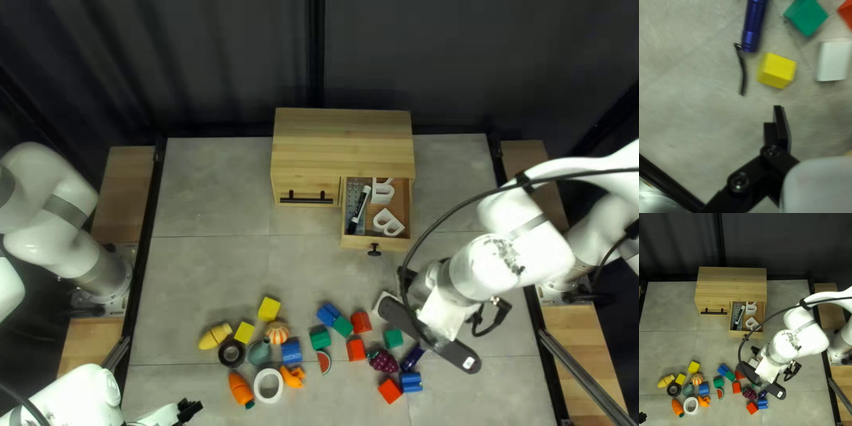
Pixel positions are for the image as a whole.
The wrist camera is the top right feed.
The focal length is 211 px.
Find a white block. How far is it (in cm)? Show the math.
Location: (834, 61)
Edges: (831, 80), (837, 38)
Span in the image = √((837 − 831)² + (80 − 38)²) = 42 px
Real span ≈ 5.6 cm
Depth = focal length × real span / span in the image = 211 × 5.6 / 42 = 28.1 cm
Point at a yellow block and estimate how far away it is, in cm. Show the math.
Location: (777, 71)
Edges: (771, 86), (782, 56)
Span in the image = √((782 − 771)² + (86 − 56)²) = 32 px
Real span ≈ 4.1 cm
Depth = focal length × real span / span in the image = 211 × 4.1 / 32 = 27.0 cm
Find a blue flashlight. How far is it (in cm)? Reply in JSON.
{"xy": [753, 26], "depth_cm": 25.1}
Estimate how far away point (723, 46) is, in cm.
28.1
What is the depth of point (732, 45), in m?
0.281
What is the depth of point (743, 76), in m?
0.299
